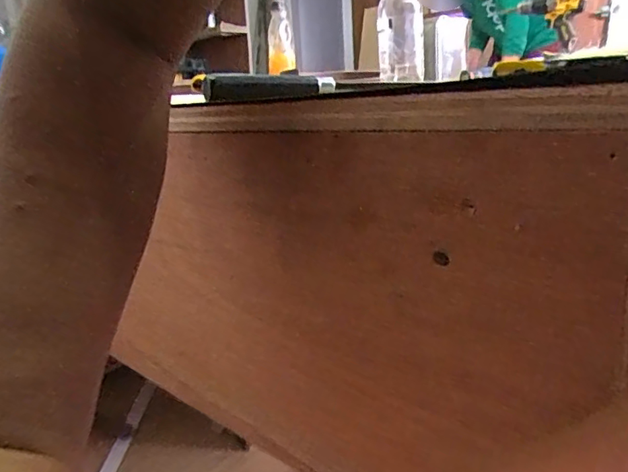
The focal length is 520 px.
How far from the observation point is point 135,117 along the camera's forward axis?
11.02 inches

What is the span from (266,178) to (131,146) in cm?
8.4

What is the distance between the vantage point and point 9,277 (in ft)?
0.747

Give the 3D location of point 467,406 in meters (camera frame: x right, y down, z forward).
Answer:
(0.075, 0.083, 0.260)

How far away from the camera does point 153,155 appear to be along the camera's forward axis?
29.3 centimetres

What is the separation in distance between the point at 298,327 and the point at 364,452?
3.31 inches

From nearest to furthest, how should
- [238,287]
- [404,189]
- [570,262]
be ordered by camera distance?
[570,262]
[404,189]
[238,287]

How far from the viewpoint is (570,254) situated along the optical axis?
0.213 m

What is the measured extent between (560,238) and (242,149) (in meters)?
0.198

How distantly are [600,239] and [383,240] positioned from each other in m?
0.101

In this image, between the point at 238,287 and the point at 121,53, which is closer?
the point at 121,53

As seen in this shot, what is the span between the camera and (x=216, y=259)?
37.5 cm

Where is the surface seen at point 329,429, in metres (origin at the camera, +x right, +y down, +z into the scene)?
(0.010, 0.123, 0.336)

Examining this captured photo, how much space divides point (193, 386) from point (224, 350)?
7.8cm

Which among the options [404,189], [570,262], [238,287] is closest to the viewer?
[570,262]

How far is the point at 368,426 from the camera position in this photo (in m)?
0.311

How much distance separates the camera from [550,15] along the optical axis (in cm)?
142.0

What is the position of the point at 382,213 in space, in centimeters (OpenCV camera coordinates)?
(3.5, -1.1, 27.0)

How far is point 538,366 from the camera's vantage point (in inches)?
9.12

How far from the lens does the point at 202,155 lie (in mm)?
358

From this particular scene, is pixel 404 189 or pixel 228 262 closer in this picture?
pixel 404 189

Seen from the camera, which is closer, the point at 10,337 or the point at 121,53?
the point at 10,337

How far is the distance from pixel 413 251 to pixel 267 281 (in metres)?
0.117
